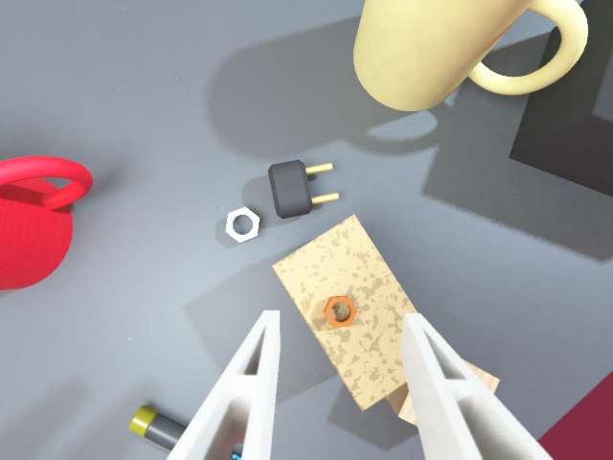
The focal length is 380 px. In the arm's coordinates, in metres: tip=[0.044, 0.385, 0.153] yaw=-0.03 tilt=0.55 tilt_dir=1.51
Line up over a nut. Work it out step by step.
Nut: at (350, 316)
Going straight down, the gripper lands at: (326, 309)
Offset right in the picture ≈ 0.010 m
Offset up in the picture ≈ -0.003 m
Picture right, in the arm's axes = (cos(yaw), sin(yaw)) = (cos(-0.03), sin(-0.03)) = (1.000, -0.030)
Picture up, in the arm's axes = (-sin(yaw), cos(yaw)) = (0.030, 1.000)
Move = offset right * picture right + offset up * picture up = 0.010 * (1.000, -0.030) + (-0.003) * (0.030, 1.000) = (0.010, -0.003) m
Target = tip + move = (0.044, 0.385) + (0.010, -0.003) = (0.054, 0.382) m
Length of the move = sqrt(0.010^2 + (-0.003)^2) = 0.010 m
Lined up already (within 0.02 m)? 0.010 < 0.02, so yes
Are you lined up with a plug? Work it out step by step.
Plug: at (295, 188)
Going straight down, the gripper lands at: (326, 309)
Offset right in the picture ≈ -0.016 m
Offset up in the picture ≈ 0.064 m
Picture right, in the arm's axes = (cos(yaw), sin(yaw)) = (cos(-0.03), sin(-0.03)) = (1.000, -0.030)
Picture up, in the arm's axes = (-sin(yaw), cos(yaw)) = (0.030, 1.000)
Move = offset right * picture right + offset up * picture up = -0.016 * (1.000, -0.030) + 0.064 * (0.030, 1.000) = (-0.014, 0.064) m
Target = tip + move = (0.044, 0.385) + (-0.014, 0.064) = (0.030, 0.449) m
Length of the move = sqrt((-0.014)^2 + 0.064^2) = 0.066 m
Lined up (within 0.02 m)? 0.066 >= 0.02, so no
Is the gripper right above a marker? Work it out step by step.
Marker: at (161, 429)
Going straight down, the gripper lands at: (326, 309)
Offset right in the picture ≈ -0.089 m
Offset up in the picture ≈ -0.076 m
Picture right, in the arm's axes = (cos(yaw), sin(yaw)) = (cos(-0.03), sin(-0.03)) = (1.000, -0.030)
Picture up, in the arm's axes = (-sin(yaw), cos(yaw)) = (0.030, 1.000)
Move = offset right * picture right + offset up * picture up = -0.089 * (1.000, -0.030) + (-0.076) * (0.030, 1.000) = (-0.091, -0.073) m
Target = tip + move = (0.044, 0.385) + (-0.091, -0.073) = (-0.047, 0.312) m
Length of the move = sqrt((-0.091)^2 + (-0.073)^2) = 0.117 m
Lined up (within 0.02 m)? 0.117 >= 0.02, so no
